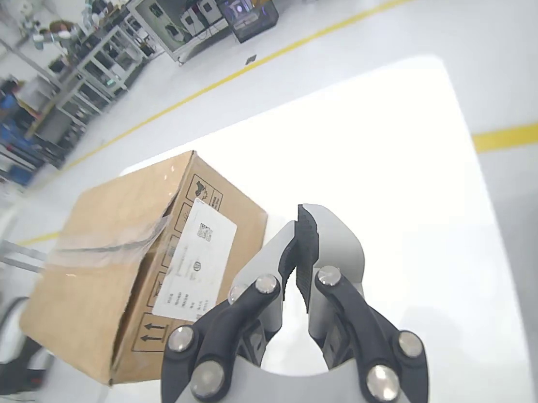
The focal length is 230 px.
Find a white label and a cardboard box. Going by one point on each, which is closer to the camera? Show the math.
White label: pixel (192, 281), depth ≈ 24.9 cm
Cardboard box: pixel (89, 310), depth ≈ 22.2 cm
Depths: 22.2 < 24.9
Answer: cardboard box
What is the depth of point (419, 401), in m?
0.057
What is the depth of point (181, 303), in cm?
23.5
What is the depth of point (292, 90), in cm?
166.4
